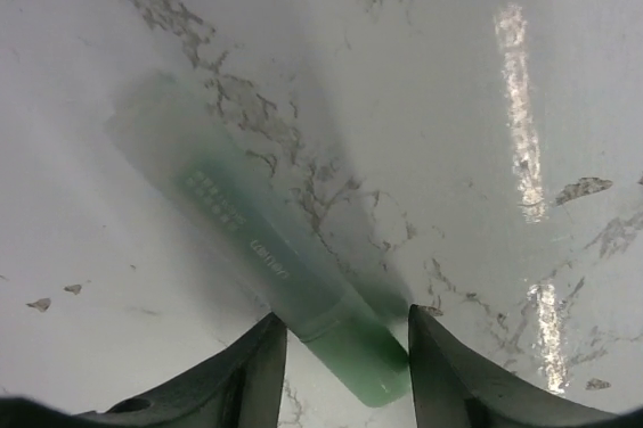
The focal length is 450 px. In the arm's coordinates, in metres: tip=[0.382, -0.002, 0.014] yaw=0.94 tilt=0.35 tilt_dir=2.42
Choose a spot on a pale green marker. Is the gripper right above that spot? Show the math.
Pale green marker: pixel (160, 128)
Where the gripper would land: (345, 319)
Offset right in the picture ~ -0.043 m
Offset up in the picture ~ 0.066 m
Picture right, in the arm's axes = (cos(yaw), sin(yaw)) = (cos(0.94), sin(0.94)) = (0.590, 0.808)
Picture up, in the arm's axes = (-sin(yaw), cos(yaw)) = (-0.808, 0.590)
Move = offset right * picture right + offset up * picture up = -0.043 * (0.590, 0.808) + 0.066 * (-0.808, 0.590) = (-0.079, 0.004) m
New position = tip + move = (0.382, -0.002) + (-0.079, 0.004) = (0.303, 0.002) m
Distance to move = sqrt((-0.079)**2 + 0.004**2) = 0.079 m
Lined up (within 0.02 m)? 0.079 >= 0.02, so no
